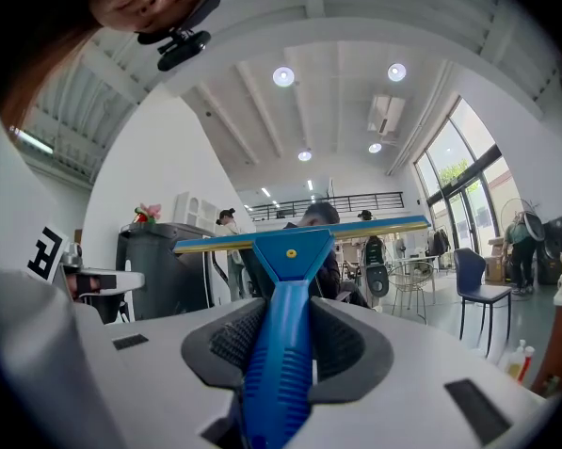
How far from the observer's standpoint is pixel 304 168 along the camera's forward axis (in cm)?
652.6

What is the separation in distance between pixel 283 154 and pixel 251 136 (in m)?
1.807

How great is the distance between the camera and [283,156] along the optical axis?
22.104 ft

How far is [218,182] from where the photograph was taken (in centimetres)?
305.8

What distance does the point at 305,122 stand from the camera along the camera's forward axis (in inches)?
194.49

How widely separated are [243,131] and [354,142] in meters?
4.877

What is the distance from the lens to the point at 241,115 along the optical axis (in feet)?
15.397

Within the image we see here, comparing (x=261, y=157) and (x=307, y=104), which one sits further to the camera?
(x=261, y=157)

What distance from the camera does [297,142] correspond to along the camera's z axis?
6146 millimetres

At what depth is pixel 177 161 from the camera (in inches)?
79.07

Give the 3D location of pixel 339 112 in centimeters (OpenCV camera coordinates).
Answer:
(210.8, -416.5, 424.1)

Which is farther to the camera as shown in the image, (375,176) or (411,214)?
(375,176)

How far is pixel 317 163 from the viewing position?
6366mm

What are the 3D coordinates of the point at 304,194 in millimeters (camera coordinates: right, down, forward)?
(1137, -1466, 6765)

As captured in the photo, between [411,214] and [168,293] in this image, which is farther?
[411,214]

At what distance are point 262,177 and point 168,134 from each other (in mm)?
5290

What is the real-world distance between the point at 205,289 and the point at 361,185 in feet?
22.931
